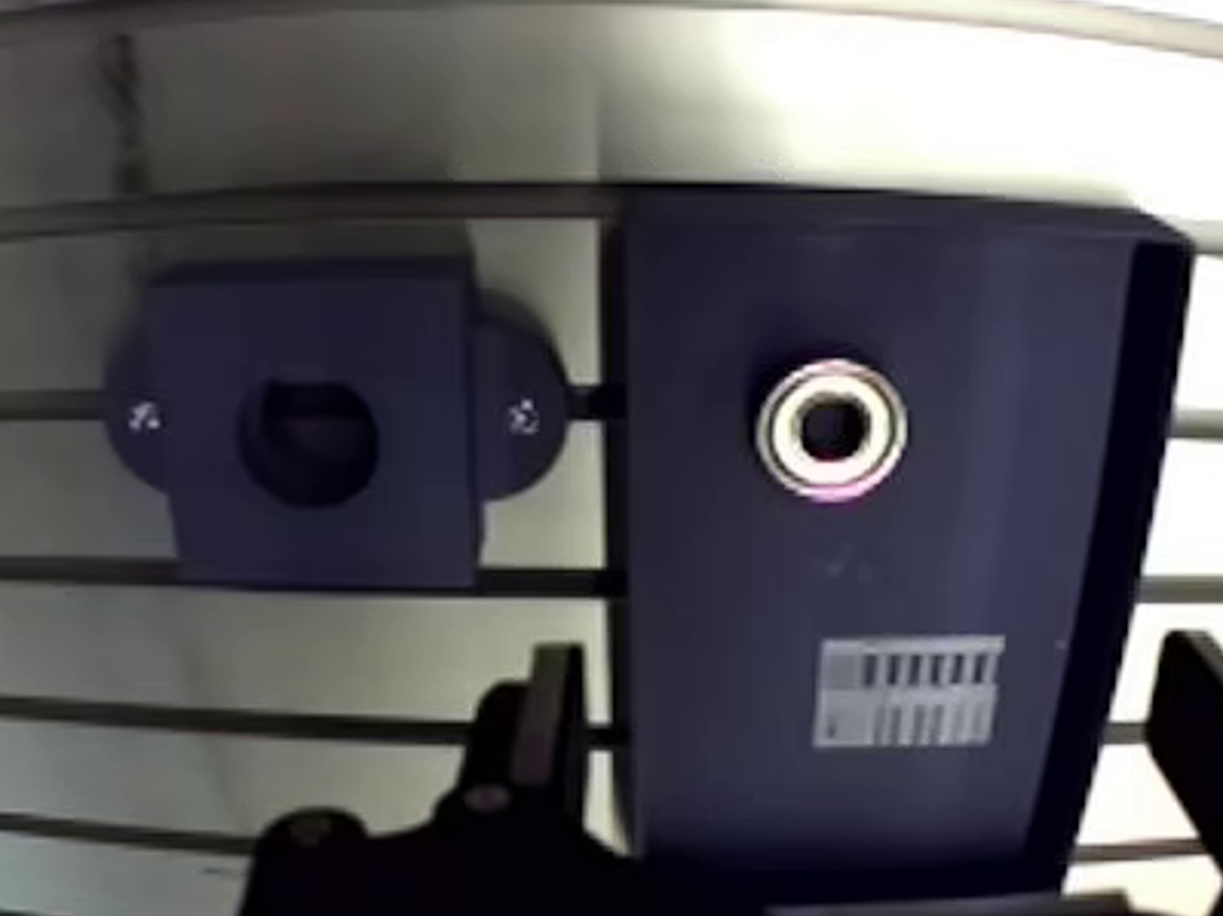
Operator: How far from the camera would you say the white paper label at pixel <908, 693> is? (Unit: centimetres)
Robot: 31.5 centimetres or so.
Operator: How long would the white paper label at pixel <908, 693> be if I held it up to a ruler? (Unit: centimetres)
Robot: I'd guess 5.1 centimetres.
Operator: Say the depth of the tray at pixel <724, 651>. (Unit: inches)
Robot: I'd say 12.1 inches.
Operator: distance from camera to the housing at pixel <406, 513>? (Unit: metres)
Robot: Somewhere near 0.268 metres.
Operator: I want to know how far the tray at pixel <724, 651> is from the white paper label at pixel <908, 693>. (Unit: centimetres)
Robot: Just about 5.3 centimetres.
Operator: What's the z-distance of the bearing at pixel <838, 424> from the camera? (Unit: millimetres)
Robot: 277 millimetres or so.
